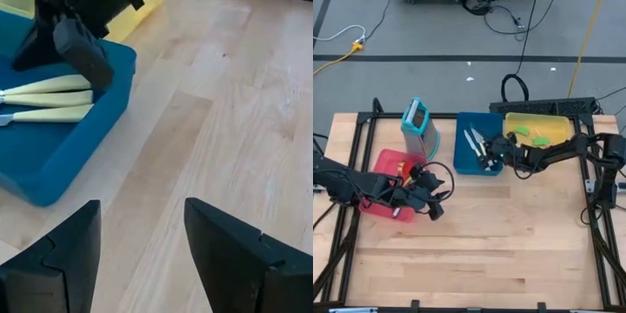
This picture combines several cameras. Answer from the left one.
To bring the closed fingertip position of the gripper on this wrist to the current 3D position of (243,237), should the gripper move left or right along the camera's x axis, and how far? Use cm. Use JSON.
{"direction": "right", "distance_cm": 2.8}

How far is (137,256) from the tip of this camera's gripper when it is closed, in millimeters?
141

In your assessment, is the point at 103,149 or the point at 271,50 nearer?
the point at 103,149

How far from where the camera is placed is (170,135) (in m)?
0.315

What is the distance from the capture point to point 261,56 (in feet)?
1.326

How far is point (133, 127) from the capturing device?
1.042ft

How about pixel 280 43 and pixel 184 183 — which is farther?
pixel 280 43

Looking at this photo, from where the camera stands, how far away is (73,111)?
11.88 inches

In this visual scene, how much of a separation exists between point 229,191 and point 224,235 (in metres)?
0.207

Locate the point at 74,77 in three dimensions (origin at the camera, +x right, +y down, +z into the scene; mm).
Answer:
(-98, -94, 326)

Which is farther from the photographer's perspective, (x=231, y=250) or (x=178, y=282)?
(x=178, y=282)

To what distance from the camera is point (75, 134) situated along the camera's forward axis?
23.2cm

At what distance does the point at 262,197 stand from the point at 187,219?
0.634 ft

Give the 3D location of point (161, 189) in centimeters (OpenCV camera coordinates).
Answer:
(0.3, 3.1, 27.5)

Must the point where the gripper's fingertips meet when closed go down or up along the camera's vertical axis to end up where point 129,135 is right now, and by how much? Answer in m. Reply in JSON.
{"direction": "up", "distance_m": 0.043}

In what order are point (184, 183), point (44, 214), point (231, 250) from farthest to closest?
point (184, 183)
point (44, 214)
point (231, 250)

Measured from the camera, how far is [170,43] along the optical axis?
41.4 cm

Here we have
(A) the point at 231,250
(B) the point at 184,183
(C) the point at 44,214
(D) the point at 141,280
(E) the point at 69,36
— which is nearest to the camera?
(A) the point at 231,250

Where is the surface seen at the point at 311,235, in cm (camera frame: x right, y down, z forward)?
(13.0, 6.7, 26.0)

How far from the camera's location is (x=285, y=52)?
413 mm

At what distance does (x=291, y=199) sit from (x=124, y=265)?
6.48 inches

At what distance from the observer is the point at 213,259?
8.5cm

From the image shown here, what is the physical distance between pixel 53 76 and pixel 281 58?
303mm

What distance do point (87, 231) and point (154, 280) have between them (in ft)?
0.557

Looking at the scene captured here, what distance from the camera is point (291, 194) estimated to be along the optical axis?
0.928 feet

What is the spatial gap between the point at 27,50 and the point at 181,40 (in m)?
0.234

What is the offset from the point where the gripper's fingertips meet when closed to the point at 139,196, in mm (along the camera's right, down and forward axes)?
(-10, 18, 159)
